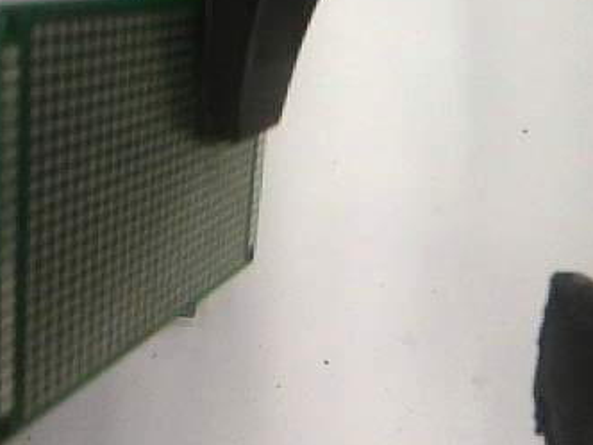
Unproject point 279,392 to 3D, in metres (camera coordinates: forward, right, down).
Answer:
(0.334, -0.007, 0.062)

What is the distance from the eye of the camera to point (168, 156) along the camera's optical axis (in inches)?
5.42

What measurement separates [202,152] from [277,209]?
20.1cm

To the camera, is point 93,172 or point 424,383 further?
point 424,383

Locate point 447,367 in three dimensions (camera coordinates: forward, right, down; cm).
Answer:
(33.5, 5.6, 5.3)

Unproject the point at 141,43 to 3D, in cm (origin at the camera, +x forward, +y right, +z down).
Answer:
(12.1, -2.2, -2.5)

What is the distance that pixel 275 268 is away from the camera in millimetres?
344

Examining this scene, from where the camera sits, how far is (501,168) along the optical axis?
13.84 inches

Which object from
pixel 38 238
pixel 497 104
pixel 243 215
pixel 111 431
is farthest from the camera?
pixel 497 104

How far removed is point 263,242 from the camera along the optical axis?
34.7cm

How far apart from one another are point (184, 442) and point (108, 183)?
0.23 m

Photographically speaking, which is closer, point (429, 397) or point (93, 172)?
point (93, 172)

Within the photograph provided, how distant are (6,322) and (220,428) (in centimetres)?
23.0

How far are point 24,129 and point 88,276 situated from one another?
0.098 feet

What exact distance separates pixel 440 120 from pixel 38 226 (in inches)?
10.47

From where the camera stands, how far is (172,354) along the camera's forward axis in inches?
13.30

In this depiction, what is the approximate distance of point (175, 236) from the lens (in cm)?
14.8

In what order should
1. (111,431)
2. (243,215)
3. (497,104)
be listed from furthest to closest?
(497,104), (111,431), (243,215)

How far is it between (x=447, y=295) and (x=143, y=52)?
23.8 centimetres

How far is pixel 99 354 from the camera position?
5.29 inches

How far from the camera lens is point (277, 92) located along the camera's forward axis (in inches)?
5.97

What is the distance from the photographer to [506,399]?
1.088ft

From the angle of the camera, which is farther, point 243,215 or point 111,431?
point 111,431
